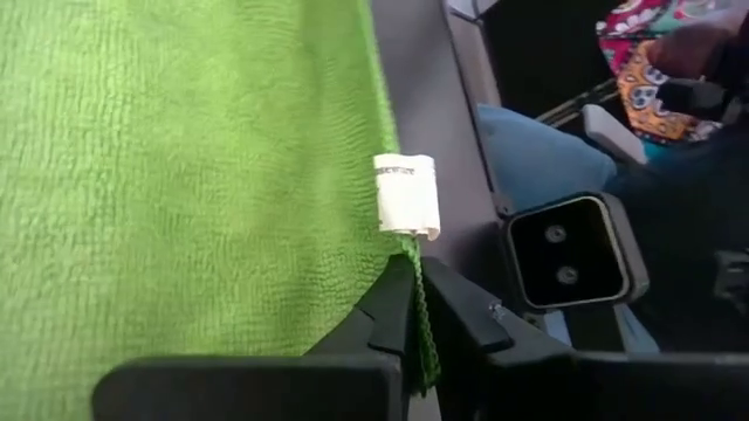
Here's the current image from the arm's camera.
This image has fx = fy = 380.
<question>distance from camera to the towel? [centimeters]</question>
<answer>8.9 cm.</answer>
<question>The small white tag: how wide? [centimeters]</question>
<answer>About 1.7 cm across.</answer>
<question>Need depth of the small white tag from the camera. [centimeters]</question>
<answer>Its depth is about 9.7 cm.</answer>
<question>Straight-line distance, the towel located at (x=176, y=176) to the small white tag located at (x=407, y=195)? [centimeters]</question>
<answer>approx 5.6 cm</answer>
